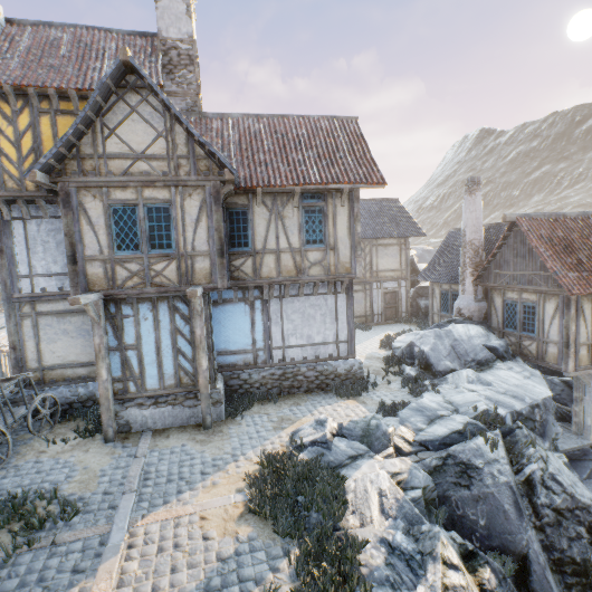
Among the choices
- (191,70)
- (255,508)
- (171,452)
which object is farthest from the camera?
(191,70)

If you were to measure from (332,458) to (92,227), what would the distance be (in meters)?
8.41

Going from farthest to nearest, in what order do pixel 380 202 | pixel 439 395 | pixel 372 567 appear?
pixel 380 202 → pixel 439 395 → pixel 372 567

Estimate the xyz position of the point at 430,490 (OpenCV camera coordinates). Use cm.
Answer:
(270, 391, 716)

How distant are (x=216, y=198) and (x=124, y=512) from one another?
766 centimetres

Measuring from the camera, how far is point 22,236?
11.2 m

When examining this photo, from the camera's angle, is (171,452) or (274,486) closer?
(274,486)

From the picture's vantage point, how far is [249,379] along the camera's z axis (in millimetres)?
12283

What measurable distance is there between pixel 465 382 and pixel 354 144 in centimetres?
915

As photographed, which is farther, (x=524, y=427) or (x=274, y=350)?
(x=274, y=350)

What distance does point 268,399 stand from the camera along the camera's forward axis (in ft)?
40.3

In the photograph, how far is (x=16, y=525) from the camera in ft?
22.4

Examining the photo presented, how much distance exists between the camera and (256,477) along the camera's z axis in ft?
25.1

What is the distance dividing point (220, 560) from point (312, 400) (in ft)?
21.3

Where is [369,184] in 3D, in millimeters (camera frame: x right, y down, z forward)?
(2390, -3633, 11637)

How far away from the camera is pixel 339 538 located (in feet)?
19.0

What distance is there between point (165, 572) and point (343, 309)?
904 cm

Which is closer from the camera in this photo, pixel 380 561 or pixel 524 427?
pixel 380 561

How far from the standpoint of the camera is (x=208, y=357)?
10.6m

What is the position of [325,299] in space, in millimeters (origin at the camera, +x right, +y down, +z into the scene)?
(1057, 135, 12733)

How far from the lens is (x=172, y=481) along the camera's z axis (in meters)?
7.91

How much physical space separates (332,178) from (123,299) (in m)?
7.31

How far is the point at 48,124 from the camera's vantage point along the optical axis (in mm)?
10599
